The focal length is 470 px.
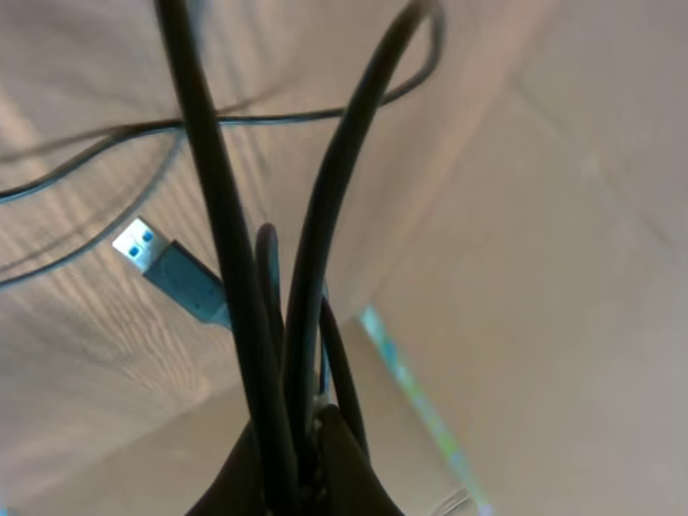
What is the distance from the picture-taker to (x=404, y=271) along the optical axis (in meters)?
0.820

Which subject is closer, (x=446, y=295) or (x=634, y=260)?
(x=634, y=260)

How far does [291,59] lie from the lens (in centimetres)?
25.1

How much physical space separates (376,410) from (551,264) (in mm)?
605

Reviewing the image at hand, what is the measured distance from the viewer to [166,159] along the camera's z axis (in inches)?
10.28

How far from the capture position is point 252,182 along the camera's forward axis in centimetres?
33.6

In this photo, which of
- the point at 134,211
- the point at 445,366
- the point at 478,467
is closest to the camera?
the point at 134,211

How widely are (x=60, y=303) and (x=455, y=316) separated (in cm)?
57.1

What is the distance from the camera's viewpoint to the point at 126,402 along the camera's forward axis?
24.93 inches

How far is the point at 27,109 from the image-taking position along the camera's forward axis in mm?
184

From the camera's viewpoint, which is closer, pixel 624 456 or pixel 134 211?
pixel 134 211

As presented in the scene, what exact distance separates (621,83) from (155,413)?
2.616ft

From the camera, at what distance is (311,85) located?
28.0 cm

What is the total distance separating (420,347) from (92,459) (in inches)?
25.79

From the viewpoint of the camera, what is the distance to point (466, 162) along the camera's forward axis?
545 millimetres

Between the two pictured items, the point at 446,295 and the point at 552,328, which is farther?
the point at 446,295

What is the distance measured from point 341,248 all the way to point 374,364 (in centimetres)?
53.3

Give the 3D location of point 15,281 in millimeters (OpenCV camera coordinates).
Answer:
(-205, 15, 273)

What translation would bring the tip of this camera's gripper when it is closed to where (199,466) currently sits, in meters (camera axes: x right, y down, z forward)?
(-0.282, 0.386, 0.818)

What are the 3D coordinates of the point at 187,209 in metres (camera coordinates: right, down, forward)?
(-0.109, -0.033, 0.315)

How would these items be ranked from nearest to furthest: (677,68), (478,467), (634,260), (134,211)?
(134,211) → (677,68) → (634,260) → (478,467)

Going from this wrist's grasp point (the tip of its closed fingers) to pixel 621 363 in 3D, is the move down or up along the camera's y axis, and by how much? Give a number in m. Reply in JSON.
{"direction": "down", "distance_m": 0.075}

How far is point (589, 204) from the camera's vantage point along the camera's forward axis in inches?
17.31

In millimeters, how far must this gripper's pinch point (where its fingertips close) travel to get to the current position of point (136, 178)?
214

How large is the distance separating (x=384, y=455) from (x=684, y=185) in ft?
2.576

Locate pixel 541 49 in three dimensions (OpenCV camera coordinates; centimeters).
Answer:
(16.4, -17.5, 40.1)

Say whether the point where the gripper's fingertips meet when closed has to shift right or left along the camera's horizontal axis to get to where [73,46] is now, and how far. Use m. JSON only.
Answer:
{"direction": "left", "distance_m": 0.098}
